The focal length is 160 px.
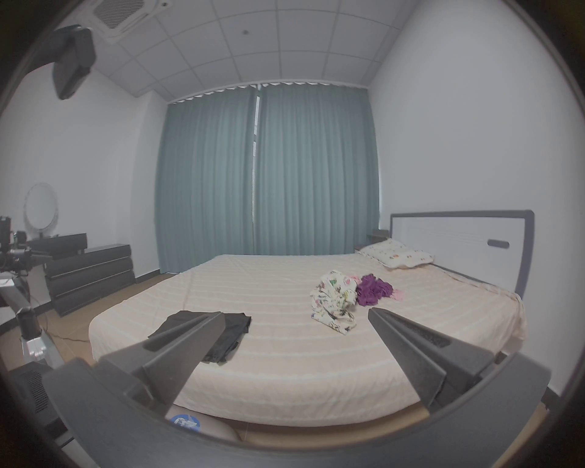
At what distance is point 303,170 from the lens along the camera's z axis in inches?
75.79

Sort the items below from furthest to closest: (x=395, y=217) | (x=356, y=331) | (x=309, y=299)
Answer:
(x=395, y=217)
(x=309, y=299)
(x=356, y=331)

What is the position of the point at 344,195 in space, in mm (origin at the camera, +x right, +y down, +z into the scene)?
(671, -499, 1952)

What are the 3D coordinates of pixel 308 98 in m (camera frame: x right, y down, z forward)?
(0.228, -1.934, 1.813)

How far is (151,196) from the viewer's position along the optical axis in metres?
1.866

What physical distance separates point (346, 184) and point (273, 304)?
1.770 meters

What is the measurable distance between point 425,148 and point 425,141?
2.80 inches

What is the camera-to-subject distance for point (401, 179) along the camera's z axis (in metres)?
1.437

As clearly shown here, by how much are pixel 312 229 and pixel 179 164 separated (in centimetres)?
215.7

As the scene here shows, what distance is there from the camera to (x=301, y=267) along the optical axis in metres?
1.243

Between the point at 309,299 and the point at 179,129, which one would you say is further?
the point at 179,129

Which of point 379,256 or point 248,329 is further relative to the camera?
point 379,256

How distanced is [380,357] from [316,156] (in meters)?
2.068

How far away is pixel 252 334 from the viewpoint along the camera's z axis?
0.469 meters

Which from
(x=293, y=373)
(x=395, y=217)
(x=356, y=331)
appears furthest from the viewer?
(x=395, y=217)

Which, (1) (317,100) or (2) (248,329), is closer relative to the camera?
(2) (248,329)

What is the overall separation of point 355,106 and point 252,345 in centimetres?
279.7

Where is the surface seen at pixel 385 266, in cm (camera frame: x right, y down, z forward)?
(74.2, 25.4, 113.5)

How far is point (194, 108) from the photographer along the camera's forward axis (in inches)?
71.62

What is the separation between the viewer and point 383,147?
1698 millimetres

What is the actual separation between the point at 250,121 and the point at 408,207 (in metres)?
2.215

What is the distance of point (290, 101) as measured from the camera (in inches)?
71.61

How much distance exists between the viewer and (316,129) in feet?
6.112
